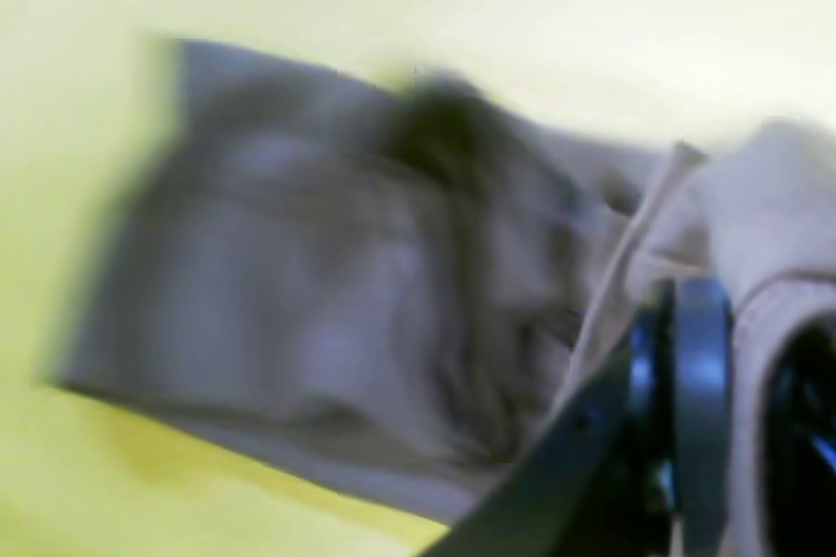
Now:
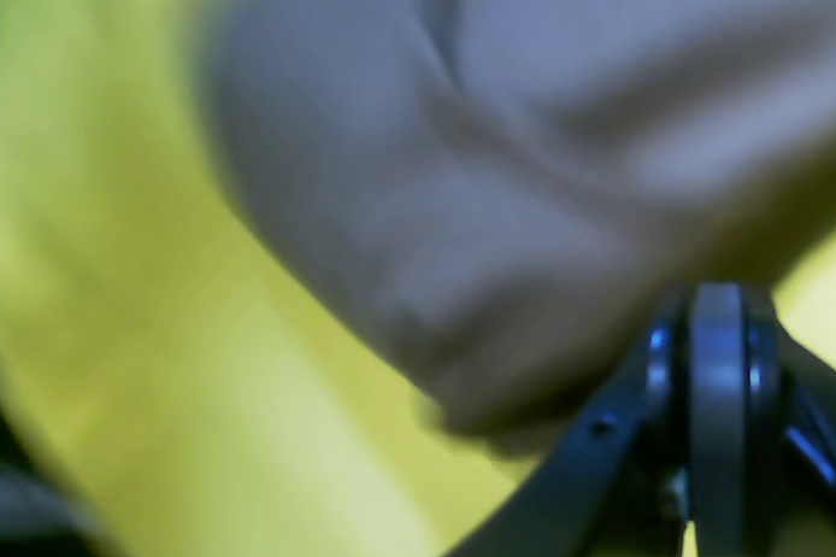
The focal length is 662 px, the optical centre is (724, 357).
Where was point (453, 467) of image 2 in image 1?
[215, 495]
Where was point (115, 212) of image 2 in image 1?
out of view
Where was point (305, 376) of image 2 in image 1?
[56, 467]
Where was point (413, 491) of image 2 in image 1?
[185, 527]
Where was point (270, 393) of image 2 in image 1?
[28, 492]
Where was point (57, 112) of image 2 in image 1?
out of view
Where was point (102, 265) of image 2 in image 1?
out of view
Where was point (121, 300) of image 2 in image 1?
out of view
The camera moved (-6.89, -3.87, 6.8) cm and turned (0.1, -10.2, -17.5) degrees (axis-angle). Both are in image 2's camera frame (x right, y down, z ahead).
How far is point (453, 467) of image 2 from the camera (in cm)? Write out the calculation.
Same point in image 1: (215, 495)
Lens distortion: small
Corrected for the turn = (215, 495) rotated by (-0.1, 10.2, 17.5) degrees = (365, 356)
Parallax in y = 356 - 467 = -111 px
Pixels from centre = 356 - 357 = -1 px
Depth = (focal length * move down - pixels from centre * move ahead) / parallax = (662 * (-3.87) - (-1) * 6.8) / (-111) = (-2561.94 - (-6.8)) / (-111) = -2555.14 / (-111) = 23.0 cm
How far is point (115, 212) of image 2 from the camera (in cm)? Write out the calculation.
Same point in image 1: out of view, so can't triangulate
Depth by eye ~ 27.4 cm
